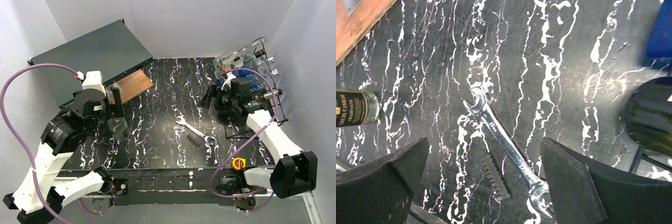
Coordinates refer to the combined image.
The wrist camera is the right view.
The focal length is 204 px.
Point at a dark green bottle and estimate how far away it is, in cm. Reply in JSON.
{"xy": [657, 121], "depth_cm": 17.1}
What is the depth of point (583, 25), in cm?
25.7
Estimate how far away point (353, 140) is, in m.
0.536
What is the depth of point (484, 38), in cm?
32.8
